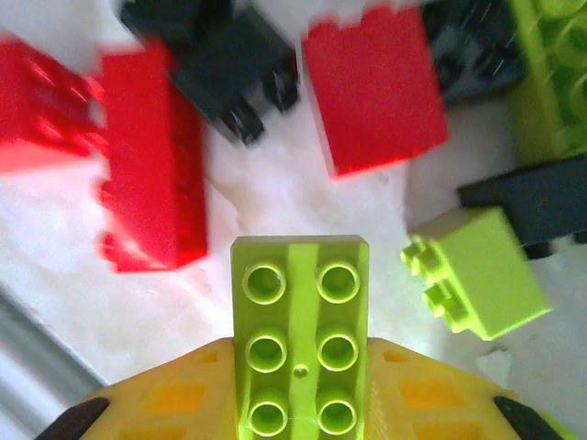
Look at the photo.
Question: What 3D move in camera directions (left/right, up/down, forward/back) takes the long red lego at (370,68) to the position of the lime brick at (468,254)?
Answer: 2.6 centimetres to the right; 4.9 centimetres down; 0.1 centimetres forward

Question: Is the long red lego at (370,68) narrow enough to fit between the fingers when they open to 7 centimetres? (Y/N)
Answer: Y

